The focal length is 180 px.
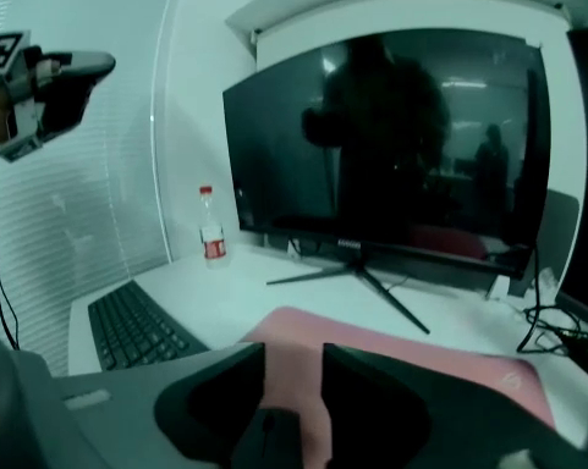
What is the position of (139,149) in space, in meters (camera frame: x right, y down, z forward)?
(-0.485, -0.284, 0.472)

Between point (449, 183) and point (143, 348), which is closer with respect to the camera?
point (143, 348)

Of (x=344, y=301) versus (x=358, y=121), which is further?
(x=344, y=301)

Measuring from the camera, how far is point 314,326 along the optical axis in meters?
0.256

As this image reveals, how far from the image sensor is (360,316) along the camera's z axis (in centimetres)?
27.3

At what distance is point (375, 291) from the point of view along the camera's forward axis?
13.51 inches

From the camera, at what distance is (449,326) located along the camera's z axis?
0.721 feet

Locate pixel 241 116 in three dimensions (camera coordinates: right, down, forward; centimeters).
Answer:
(-11.7, -26.9, 38.2)

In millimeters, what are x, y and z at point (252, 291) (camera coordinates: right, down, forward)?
(-88, 118, 370)

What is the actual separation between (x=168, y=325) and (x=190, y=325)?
5.1cm

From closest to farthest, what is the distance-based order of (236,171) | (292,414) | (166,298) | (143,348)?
(292,414) → (143,348) → (166,298) → (236,171)

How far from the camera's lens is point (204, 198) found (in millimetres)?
450

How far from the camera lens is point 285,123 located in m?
0.328

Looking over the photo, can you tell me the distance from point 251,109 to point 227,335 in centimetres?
43.8

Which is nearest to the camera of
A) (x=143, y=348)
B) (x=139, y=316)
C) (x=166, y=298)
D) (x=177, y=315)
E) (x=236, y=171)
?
(x=143, y=348)

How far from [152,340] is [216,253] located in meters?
0.286

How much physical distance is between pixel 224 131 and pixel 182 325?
2.363 feet

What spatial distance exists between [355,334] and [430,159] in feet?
0.879

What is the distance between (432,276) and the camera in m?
0.348

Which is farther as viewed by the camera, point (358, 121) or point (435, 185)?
point (358, 121)

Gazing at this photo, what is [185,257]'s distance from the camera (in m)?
0.602

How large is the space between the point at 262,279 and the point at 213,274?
14.4cm

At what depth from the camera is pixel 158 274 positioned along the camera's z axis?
466 millimetres
